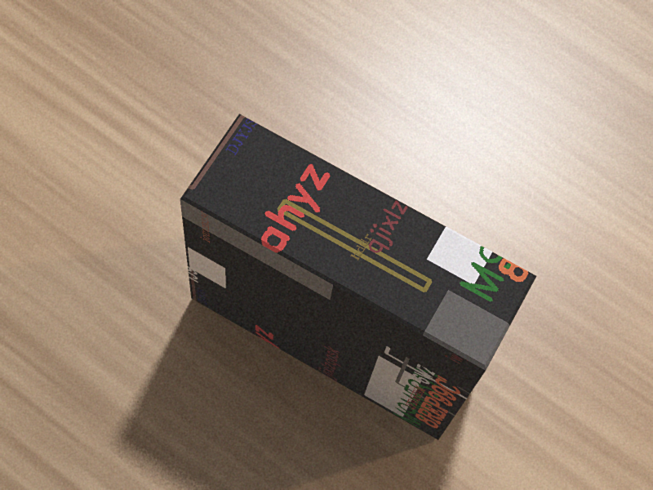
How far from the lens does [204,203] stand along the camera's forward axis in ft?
0.919

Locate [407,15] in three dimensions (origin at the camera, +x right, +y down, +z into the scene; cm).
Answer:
(2.7, -7.5, 38.9)

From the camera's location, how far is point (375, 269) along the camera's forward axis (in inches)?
10.90

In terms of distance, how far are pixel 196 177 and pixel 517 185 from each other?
124 millimetres

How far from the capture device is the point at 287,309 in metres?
0.308

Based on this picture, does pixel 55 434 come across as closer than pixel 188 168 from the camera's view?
Yes

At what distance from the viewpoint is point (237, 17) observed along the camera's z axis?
15.11 inches

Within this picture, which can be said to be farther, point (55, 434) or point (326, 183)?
point (55, 434)

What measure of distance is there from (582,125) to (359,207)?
0.123 metres

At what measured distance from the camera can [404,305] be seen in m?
0.274

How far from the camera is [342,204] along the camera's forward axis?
28.3 cm

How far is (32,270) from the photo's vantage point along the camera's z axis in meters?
0.347

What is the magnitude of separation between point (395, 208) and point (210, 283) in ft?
0.218

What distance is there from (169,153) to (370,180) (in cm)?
6.2

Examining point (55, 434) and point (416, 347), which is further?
point (55, 434)

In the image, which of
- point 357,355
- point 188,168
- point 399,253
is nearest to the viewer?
point 399,253

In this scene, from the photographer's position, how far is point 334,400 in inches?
13.30

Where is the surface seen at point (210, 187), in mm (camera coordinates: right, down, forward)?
(-28, -14, 282)

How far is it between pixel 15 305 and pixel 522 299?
15.0cm

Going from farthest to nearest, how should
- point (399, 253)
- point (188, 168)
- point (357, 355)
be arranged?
1. point (188, 168)
2. point (357, 355)
3. point (399, 253)

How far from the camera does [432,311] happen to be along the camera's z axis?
27.4cm

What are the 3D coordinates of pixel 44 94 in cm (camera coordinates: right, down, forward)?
(-8.8, -4.7, 36.9)

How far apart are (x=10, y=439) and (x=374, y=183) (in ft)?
0.429
